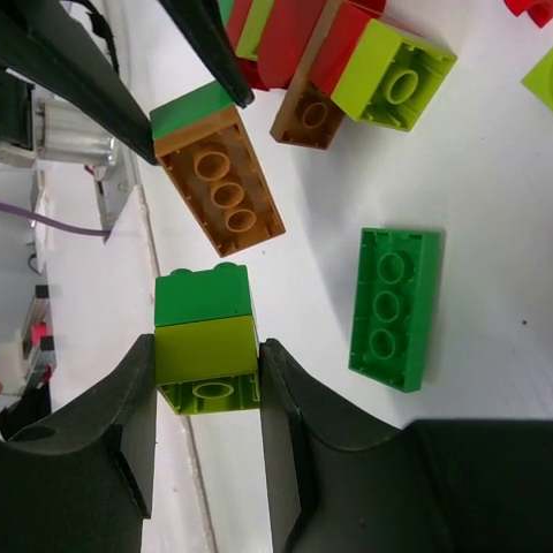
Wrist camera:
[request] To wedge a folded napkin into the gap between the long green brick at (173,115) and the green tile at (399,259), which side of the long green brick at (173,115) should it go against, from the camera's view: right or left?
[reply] Right.
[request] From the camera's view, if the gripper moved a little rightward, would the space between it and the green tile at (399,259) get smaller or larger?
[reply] Smaller.
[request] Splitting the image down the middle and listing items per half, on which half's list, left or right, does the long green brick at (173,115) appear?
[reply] Left.
